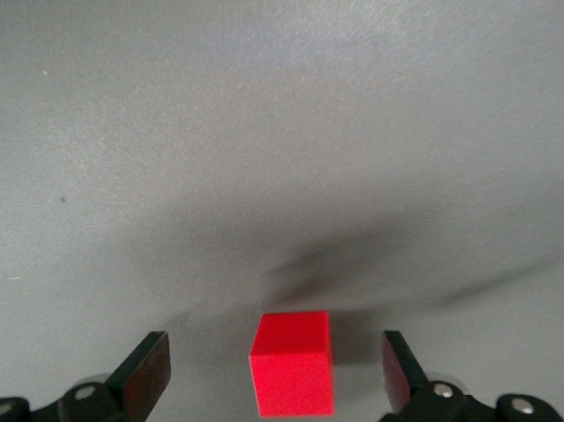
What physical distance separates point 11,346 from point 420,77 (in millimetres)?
266

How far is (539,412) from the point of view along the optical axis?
0.293ft

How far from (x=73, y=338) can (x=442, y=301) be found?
204 mm

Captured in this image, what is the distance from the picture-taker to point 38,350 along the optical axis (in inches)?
8.41

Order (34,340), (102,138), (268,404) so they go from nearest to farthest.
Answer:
(268,404) < (102,138) < (34,340)

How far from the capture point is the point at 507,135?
0.156 meters

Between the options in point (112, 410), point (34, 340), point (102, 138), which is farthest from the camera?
point (34, 340)

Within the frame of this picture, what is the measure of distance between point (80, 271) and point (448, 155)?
196mm

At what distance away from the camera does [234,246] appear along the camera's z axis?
18.3 cm

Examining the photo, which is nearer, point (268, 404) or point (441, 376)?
point (268, 404)

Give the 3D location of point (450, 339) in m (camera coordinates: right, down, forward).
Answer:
(0.086, 0.066, 0.182)

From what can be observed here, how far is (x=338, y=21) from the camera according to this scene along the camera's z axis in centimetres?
15.3

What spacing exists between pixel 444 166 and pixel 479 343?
0.095m

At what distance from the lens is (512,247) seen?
6.57 inches

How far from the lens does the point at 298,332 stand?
16.5 cm

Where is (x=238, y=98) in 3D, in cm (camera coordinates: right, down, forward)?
(-2.0, -5.1, 16.5)

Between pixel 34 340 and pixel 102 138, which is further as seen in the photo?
pixel 34 340

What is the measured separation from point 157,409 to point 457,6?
10.17 inches

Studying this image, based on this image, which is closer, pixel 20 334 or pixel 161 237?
pixel 161 237

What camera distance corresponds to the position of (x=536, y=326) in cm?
17.5

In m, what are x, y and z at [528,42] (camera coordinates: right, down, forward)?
(0.102, -0.069, 0.146)

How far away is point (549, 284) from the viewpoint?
0.169m

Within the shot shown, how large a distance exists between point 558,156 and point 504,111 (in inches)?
1.26
